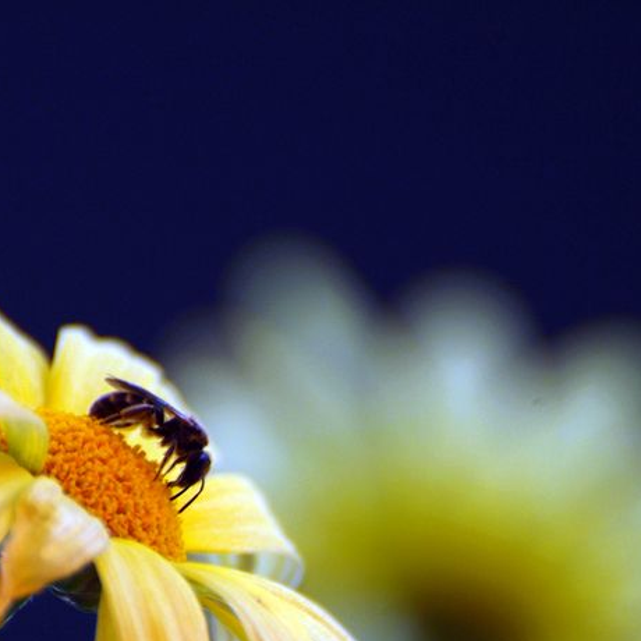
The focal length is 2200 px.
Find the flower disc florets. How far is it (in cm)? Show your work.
Pixel: (112, 482)
Endpoints: (39, 411), (186, 553)
Apparent size = √((186 - 39)² + (553 - 411)²) = 204 px
Physical size ≈ 1.2 cm
Distance = focal length × physical size / apparent size = 2200 × 1.2 / 204 = 12.9 cm
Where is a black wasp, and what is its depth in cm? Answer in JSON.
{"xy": [162, 428], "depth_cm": 13.9}
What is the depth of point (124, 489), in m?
0.133
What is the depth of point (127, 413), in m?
0.138
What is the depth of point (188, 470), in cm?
14.2
